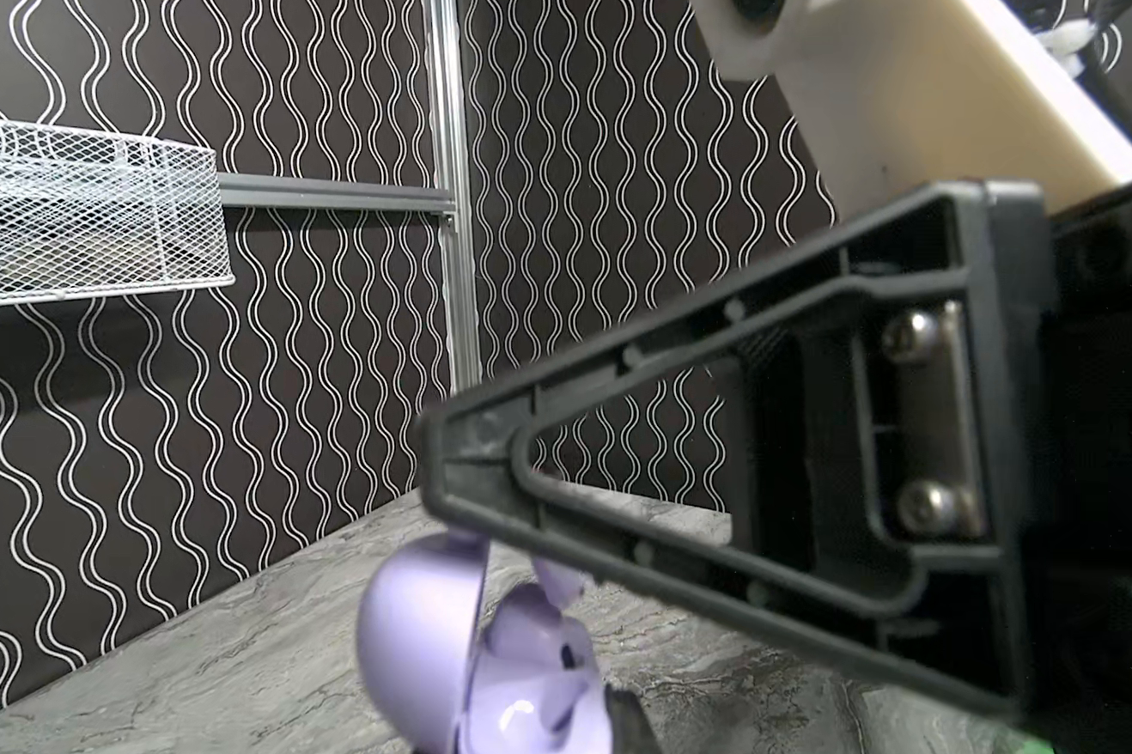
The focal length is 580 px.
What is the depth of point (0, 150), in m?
0.454
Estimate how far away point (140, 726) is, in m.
0.441
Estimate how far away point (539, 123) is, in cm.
82.3
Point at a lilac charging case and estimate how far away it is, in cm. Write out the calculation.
Position in the image: (498, 702)
Endpoints: (422, 753), (607, 716)
Size in the image = sqrt((607 - 422)**2 + (753 - 716)**2) = 189 px
Actual size ~ 2.2 cm
Depth = focal length * actual size / size in the image = 580 * 2.2 / 189 = 6.8 cm
